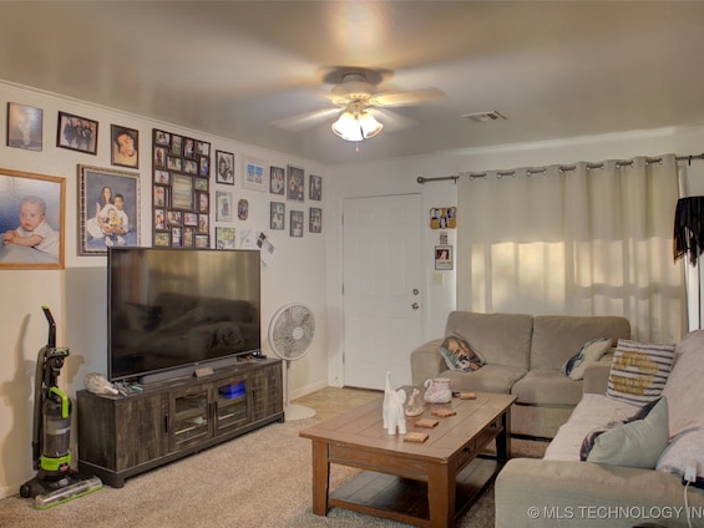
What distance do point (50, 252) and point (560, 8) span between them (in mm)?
2990

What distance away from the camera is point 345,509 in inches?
111

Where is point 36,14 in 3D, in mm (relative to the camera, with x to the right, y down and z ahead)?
(-1277, -1012, 2232)

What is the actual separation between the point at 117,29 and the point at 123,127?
1.44 metres

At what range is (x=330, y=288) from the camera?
5790 millimetres

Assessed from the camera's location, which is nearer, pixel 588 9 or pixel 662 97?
pixel 588 9

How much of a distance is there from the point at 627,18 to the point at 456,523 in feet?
7.85

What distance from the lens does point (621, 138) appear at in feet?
14.5

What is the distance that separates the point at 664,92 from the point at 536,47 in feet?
4.18

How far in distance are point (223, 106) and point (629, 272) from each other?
10.8 feet

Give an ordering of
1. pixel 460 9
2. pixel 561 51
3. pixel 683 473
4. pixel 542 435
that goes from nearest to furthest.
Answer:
pixel 683 473 → pixel 460 9 → pixel 561 51 → pixel 542 435

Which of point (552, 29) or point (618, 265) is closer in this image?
point (552, 29)

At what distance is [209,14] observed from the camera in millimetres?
2234

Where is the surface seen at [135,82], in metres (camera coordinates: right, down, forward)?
(-1.22, -1.02, 3.09)

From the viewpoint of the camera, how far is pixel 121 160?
3689mm

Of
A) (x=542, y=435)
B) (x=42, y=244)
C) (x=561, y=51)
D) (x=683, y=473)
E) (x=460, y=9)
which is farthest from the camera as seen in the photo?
(x=542, y=435)

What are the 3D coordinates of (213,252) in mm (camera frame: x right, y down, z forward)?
(-995, -85, 3955)

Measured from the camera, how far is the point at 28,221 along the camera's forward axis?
3.17 m

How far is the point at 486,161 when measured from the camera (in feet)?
16.3

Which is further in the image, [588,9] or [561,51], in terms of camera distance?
[561,51]

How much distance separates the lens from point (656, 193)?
4.25m

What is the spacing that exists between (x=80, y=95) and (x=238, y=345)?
6.51 feet

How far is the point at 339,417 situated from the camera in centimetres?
300
